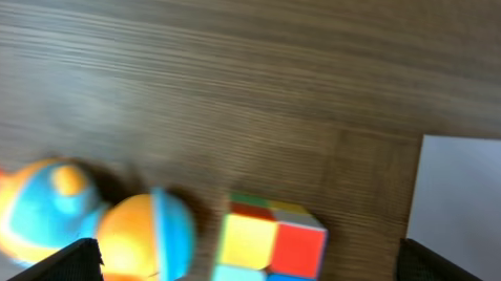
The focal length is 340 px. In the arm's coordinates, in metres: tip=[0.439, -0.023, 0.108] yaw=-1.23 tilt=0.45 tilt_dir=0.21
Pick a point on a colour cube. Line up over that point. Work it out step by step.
Colour cube: pixel (273, 237)
Going straight down, the gripper lands at: (236, 192)
Offset right in the image ≈ 0.018 m
Offset up in the image ≈ -0.016 m
Image right, in the arm's axes = (cos(yaw), sin(yaw)) = (cos(-1.23), sin(-1.23)) = (0.334, -0.942)
Image up, in the arm's axes = (-sin(yaw), cos(yaw)) = (0.942, 0.334)
Move = offset right × image right + offset up × image up = 0.018 × (0.334, -0.942) + (-0.016) × (0.942, 0.334) = (-0.009, -0.022) m
New position = tip + move = (0.439, -0.023) + (-0.009, -0.022) = (0.430, -0.045) m
Length of the move = √((-0.009)² + (-0.022)²) = 0.024 m
Lined up already (within 0.02 m)? 0.024 ≥ 0.02, so no
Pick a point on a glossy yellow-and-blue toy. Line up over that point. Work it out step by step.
Glossy yellow-and-blue toy: pixel (46, 211)
Going straight down, the gripper lands at: (236, 192)
Offset right in the image ≈ -0.089 m
Offset up in the image ≈ -0.003 m
Image right, in the arm's axes = (cos(yaw), sin(yaw)) = (cos(-1.23), sin(-1.23)) = (0.334, -0.942)
Image up, in the arm's axes = (-sin(yaw), cos(yaw)) = (0.942, 0.334)
Move = offset right × image right + offset up × image up = -0.089 × (0.334, -0.942) + (-0.003) × (0.942, 0.334) = (-0.033, 0.083) m
New position = tip + move = (0.439, -0.023) + (-0.033, 0.083) = (0.406, 0.060) m
Length of the move = √((-0.033)² + 0.083²) = 0.089 m
Lined up already (within 0.02 m)? 0.089 ≥ 0.02, so no
